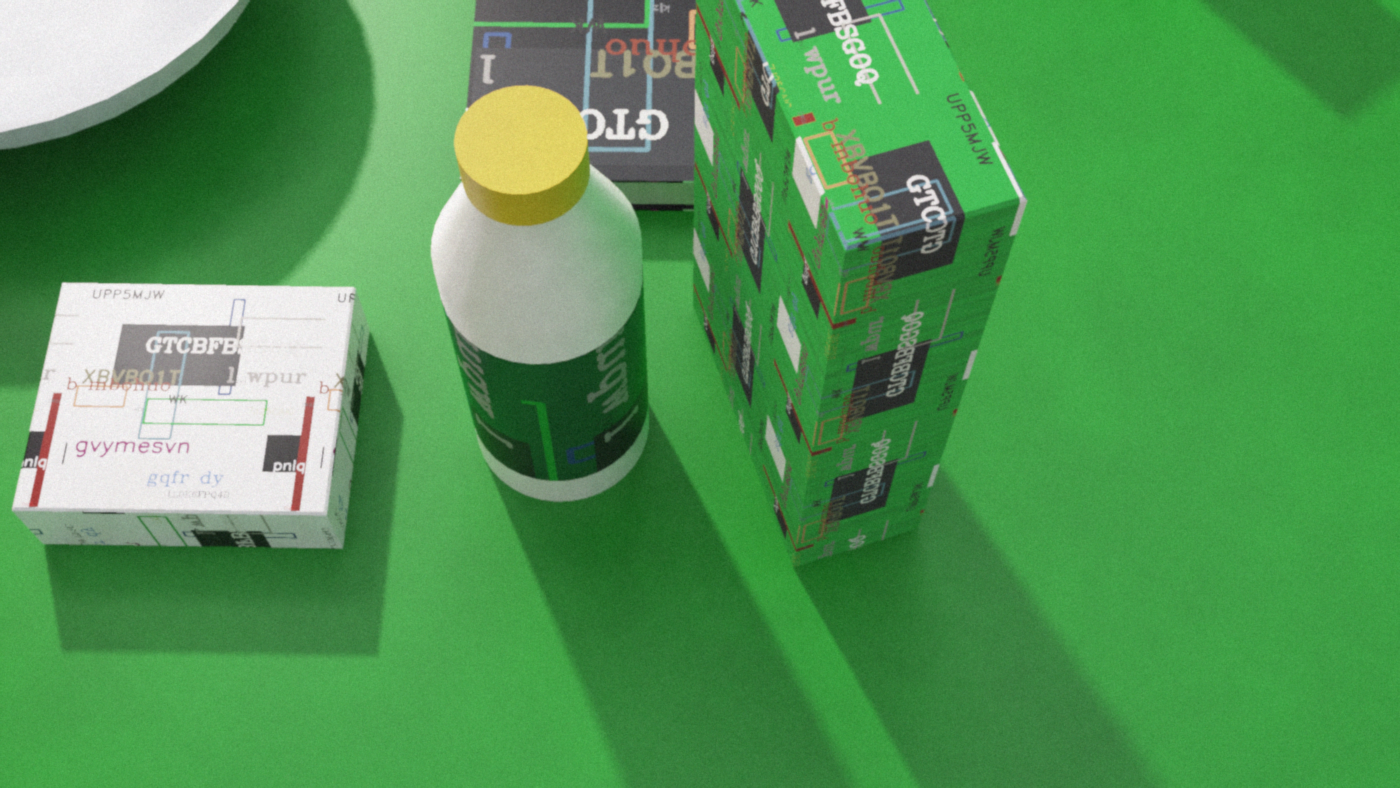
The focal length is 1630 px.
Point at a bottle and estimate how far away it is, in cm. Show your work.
Location: (544, 298)
Opposite edges: (446, 317), (642, 268)
Apparent size = sqrt((642 - 446)**2 + (317 - 268)**2) = 202 px
Actual size ~ 5.0 cm
Distance from the camera = focal length * actual size / apparent size = 1630 * 5.0 / 202 = 40.3 cm
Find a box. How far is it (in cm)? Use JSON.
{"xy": [843, 251], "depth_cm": 32.5}
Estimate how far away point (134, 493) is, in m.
0.458
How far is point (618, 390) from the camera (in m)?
0.441
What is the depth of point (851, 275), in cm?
33.3
